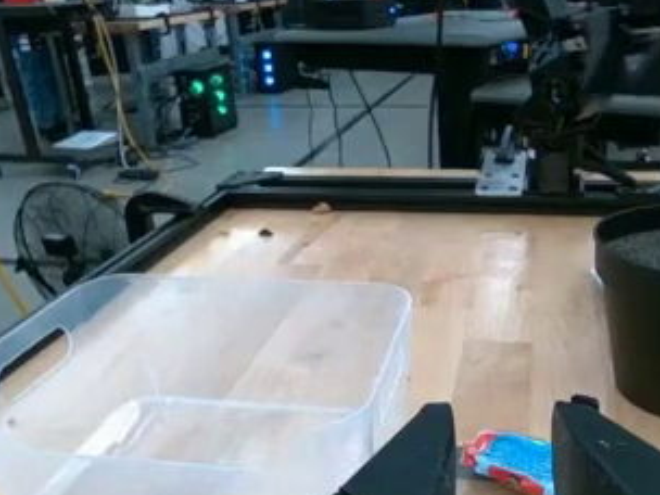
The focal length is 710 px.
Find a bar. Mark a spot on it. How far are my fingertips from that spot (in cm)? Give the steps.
Where the fingertips would meet: pixel (498, 422), depth ≈ 11.0 cm
Bar: pixel (513, 465), depth ≈ 35.8 cm
Forward = object depth − fingertip depth = 35.8 − 11.0 = 24.8 cm
Right of the fingertips ≈ 3.1 cm
Down from the fingertips ≈ 6.5 cm
Distance = √(forward² + right² + down²) = √(24.8² + 3.1² + 6.5²) = 25.8 cm
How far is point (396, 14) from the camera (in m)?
1.345
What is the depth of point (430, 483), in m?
0.077
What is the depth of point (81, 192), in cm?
187.8
